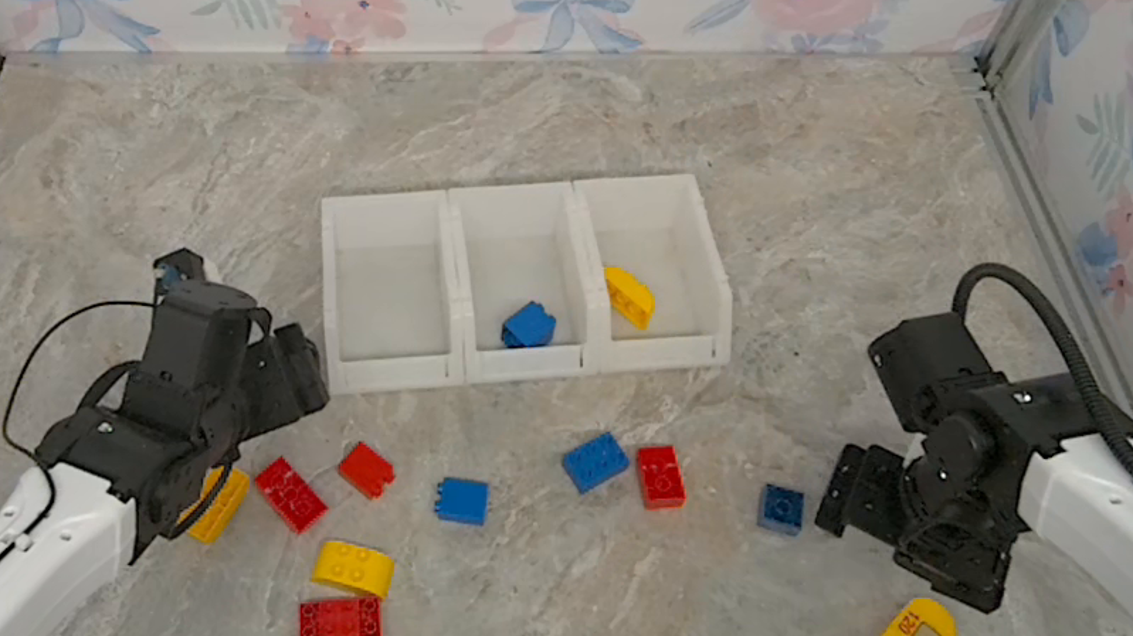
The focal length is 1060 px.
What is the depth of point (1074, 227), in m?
1.135
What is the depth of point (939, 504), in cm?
67.7
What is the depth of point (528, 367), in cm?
95.6
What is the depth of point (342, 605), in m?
0.837
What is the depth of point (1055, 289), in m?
1.066
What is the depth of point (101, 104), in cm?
119.2
